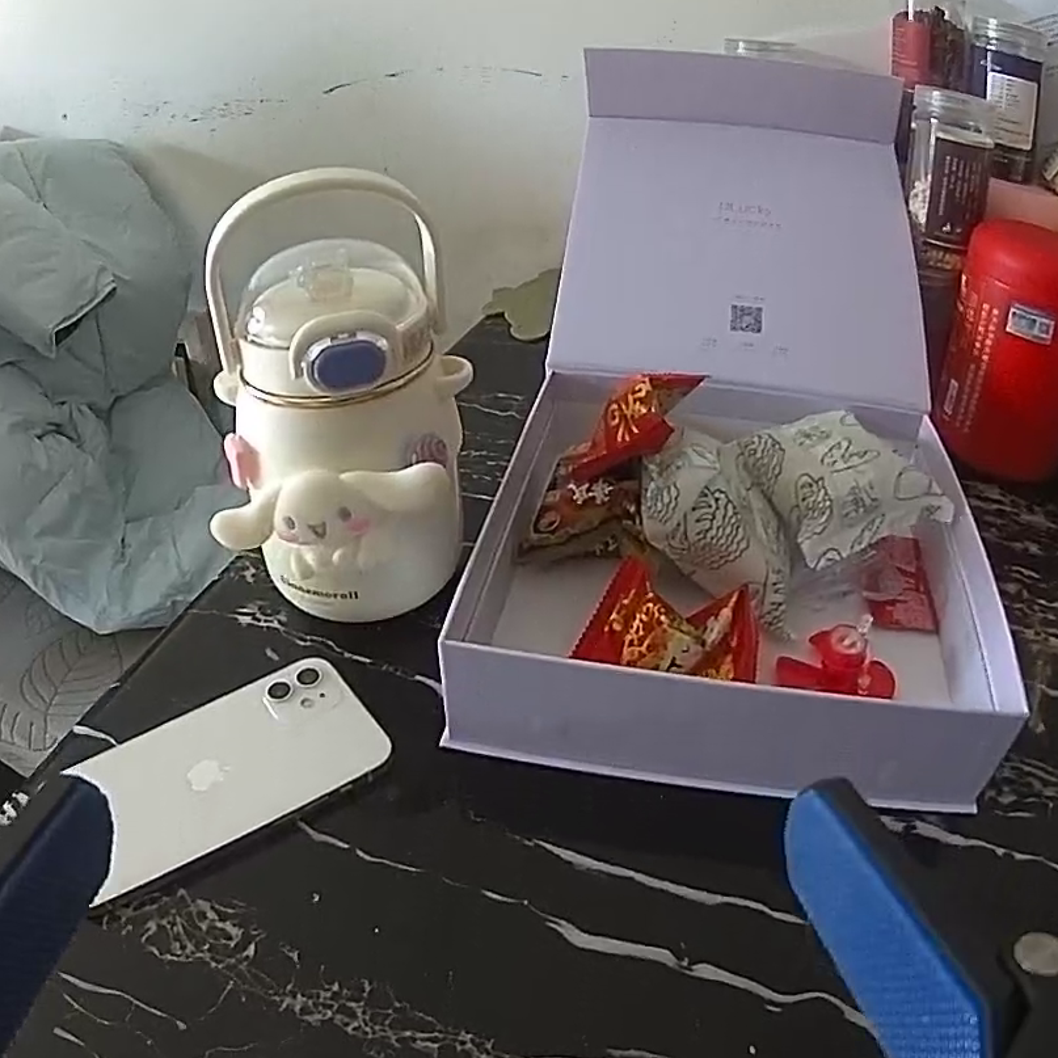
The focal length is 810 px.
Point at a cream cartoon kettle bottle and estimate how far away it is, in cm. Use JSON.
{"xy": [342, 431], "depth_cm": 30.8}
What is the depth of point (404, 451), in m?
0.318
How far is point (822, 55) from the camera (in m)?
0.523
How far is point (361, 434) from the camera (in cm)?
31.0
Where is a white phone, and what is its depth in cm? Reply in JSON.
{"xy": [230, 775], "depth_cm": 30.6}
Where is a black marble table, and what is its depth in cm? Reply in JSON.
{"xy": [480, 1012], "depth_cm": 23.1}
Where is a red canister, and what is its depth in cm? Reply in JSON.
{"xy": [1023, 350], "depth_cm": 38.4}
